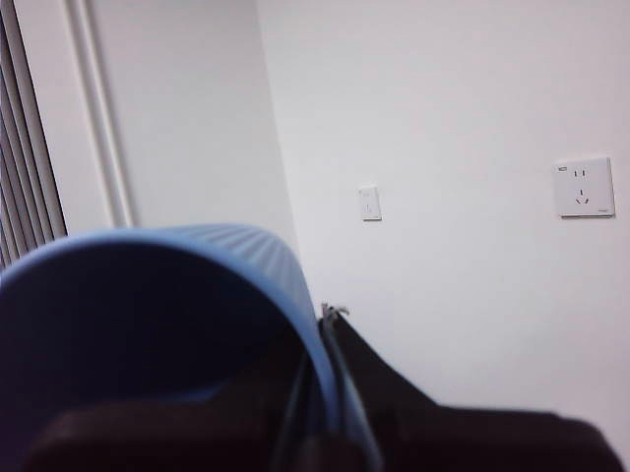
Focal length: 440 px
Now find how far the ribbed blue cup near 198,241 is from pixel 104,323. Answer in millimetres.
72

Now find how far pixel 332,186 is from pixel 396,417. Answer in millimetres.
1171

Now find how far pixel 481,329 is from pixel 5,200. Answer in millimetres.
1343

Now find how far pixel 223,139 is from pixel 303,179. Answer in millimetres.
261

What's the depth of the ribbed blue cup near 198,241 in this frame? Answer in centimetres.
10.0

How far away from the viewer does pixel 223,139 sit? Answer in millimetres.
1305

